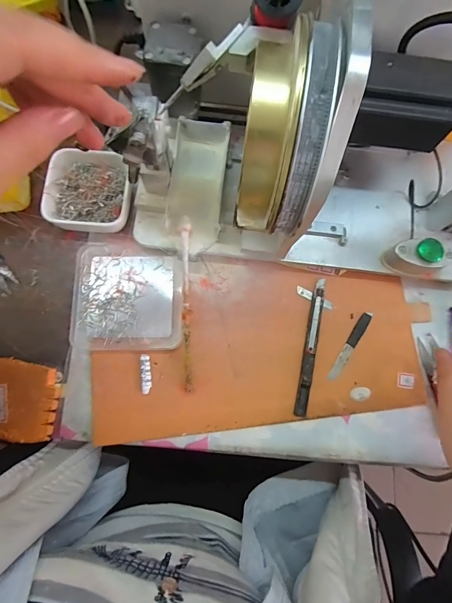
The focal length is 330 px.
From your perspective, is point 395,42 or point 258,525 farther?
point 258,525

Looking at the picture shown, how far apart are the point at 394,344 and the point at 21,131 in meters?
0.343

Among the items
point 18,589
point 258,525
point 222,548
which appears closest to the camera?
point 18,589

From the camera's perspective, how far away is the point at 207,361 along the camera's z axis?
1.059 ft

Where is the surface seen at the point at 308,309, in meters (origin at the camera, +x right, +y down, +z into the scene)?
(0.085, 0.008, 0.341)

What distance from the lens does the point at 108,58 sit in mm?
130

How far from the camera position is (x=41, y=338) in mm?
330

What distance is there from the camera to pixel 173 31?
28.5cm

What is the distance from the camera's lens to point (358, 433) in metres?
0.318

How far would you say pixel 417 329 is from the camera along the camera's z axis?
340 mm

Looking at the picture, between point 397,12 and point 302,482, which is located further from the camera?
point 302,482

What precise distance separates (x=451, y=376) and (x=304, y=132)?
239 millimetres

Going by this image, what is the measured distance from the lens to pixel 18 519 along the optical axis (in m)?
0.245

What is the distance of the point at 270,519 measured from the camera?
1.224 ft

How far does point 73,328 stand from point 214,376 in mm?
147

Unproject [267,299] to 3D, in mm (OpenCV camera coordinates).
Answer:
(43, -2, 342)

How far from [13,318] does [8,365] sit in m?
0.050

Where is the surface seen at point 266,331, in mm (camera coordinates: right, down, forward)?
(41, 31, 336)

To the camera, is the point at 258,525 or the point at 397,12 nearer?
the point at 397,12

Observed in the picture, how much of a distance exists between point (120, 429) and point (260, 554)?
0.577ft

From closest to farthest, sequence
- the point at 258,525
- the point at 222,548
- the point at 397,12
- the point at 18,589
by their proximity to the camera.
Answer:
the point at 18,589 → the point at 397,12 → the point at 222,548 → the point at 258,525

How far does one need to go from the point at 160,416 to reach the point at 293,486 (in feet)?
0.654

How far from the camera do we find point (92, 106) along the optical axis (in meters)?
0.147
